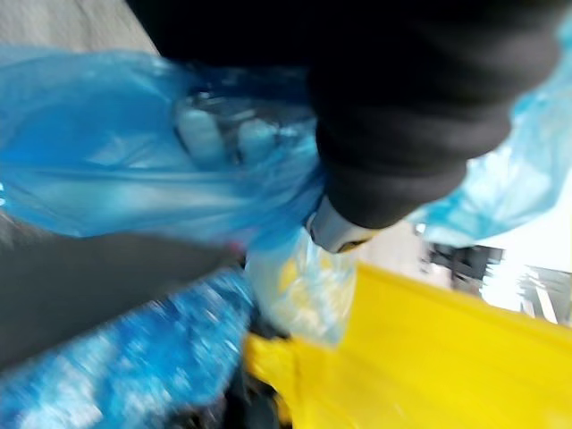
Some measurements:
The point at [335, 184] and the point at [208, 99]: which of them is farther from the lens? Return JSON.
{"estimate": "point at [208, 99]"}
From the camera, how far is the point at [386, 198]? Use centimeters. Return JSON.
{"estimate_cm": 6.0}
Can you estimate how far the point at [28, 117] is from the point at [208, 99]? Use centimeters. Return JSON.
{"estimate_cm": 6.5}
